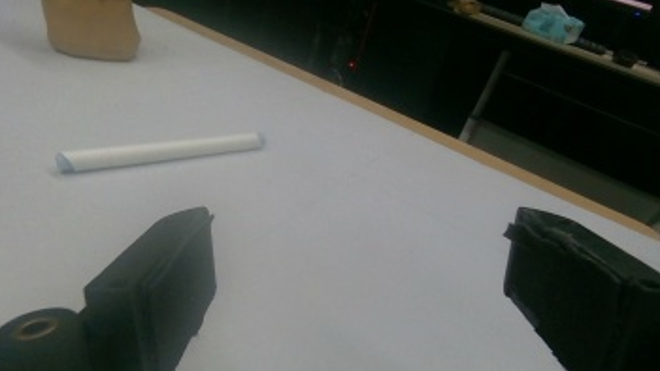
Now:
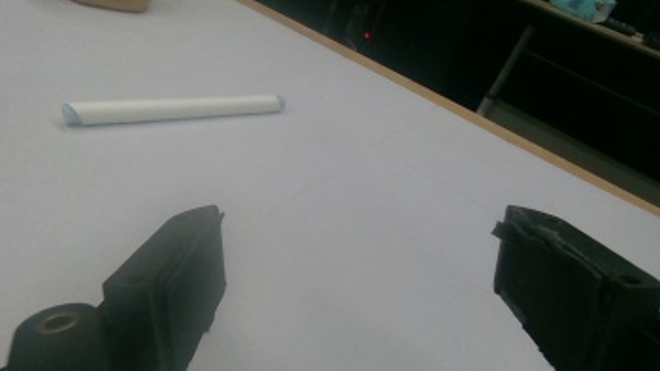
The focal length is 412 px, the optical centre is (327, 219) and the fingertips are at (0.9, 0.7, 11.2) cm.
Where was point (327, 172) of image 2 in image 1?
[307, 203]
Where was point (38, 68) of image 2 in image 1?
[33, 121]
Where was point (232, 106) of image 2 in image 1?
[215, 146]
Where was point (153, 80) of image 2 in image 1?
[141, 124]
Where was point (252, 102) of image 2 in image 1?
[233, 141]
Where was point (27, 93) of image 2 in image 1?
[22, 144]
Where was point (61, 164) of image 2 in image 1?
[54, 210]
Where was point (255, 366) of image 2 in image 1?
out of view
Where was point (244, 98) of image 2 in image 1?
[226, 138]
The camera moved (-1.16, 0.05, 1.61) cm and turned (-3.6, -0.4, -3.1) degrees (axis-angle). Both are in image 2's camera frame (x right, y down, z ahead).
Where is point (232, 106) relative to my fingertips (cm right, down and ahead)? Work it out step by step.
Match in image 1: (215, 146)
Lens distortion: small
Corrected for the turn = (215, 146) rotated by (3.6, 0.4, 3.1) degrees = (221, 113)
Disparity in x = 221 - 232 = -11 px
Pixels from centre = 221 - 327 = -106 px
Depth = (focal length * move right - pixels from centre * move ahead) / disparity = (412 * (-1.16) - (-106) * 1.61) / (-11) = (-477.92 - (-170.66)) / (-11) = -307.26 / (-11) = 27.9 cm
Right of the camera = (x - centre x) * depth / focal length = (232 - 327) * 27.9 / 412 = -6.4 cm
Down from the camera = (y - centre y) * depth / focal length = (106 - 219) * 27.9 / 412 = -7.7 cm
From the fingertips = (right, down, depth) - fingertips = (-6.4, -7.7, 27.9) - (0.9, 0.7, 11.2) = (-7.3, -8.4, 16.7) cm
Is that point where the fingertips would close? no
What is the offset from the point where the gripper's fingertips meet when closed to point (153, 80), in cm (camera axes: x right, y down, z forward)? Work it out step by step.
Match in image 1: (141, 124)
Lens distortion: small
Corrected for the turn = (141, 124) rotated by (3.6, 0.4, 3.1) degrees = (147, 87)
Disparity in y = 87 - 80 = 7 px, too small to triangulate
Depth: about 29.7 cm
Right of the camera: about -12.6 cm
Down from the camera: about -10.2 cm
From the fingertips = (right, down, depth) - fingertips = (-12.6, -10.2, 29.7) - (0.9, 0.7, 11.2) = (-13.5, -10.9, 18.5) cm
Is that point where the fingertips would close? no
